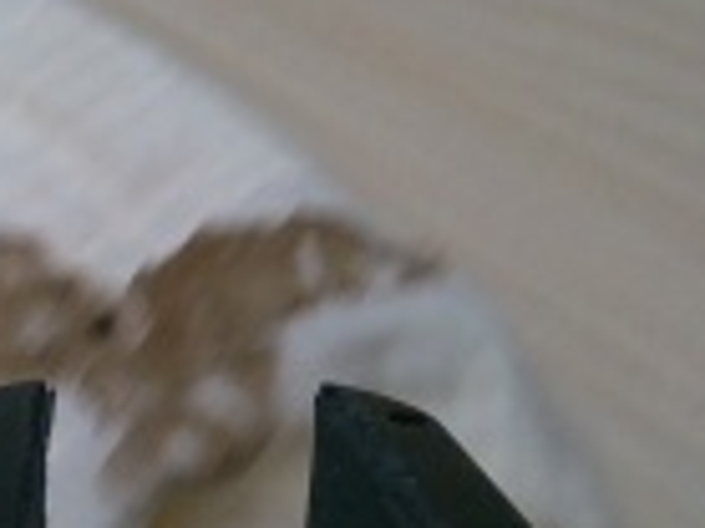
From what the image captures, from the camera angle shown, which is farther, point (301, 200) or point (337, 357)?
point (301, 200)

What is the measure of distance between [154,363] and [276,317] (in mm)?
22

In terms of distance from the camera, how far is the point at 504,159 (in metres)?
0.217

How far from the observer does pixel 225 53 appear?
0.227 meters

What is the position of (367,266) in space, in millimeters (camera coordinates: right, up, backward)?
(2, -1, -196)

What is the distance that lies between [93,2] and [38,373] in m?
0.092

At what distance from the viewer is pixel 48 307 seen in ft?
0.606

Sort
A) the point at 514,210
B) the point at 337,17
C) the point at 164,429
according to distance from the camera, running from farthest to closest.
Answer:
the point at 337,17 > the point at 514,210 > the point at 164,429

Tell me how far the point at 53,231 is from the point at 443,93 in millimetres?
79

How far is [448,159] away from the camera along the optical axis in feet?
0.708

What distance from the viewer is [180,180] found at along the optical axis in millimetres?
206

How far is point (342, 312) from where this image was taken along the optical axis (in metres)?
0.186

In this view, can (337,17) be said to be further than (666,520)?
Yes

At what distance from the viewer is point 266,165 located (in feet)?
0.686

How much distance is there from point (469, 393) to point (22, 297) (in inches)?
2.99

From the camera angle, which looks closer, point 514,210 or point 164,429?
point 164,429

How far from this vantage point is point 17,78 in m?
0.218

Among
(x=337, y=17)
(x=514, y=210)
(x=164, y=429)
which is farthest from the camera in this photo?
(x=337, y=17)

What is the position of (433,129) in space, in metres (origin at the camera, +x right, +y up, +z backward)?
(0.014, 0.025, -0.220)

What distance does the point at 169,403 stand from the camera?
0.167 meters

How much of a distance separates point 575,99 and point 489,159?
2.3 centimetres

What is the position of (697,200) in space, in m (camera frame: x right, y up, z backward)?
(0.058, 0.010, -0.216)

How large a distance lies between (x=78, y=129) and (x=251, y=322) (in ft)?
0.194
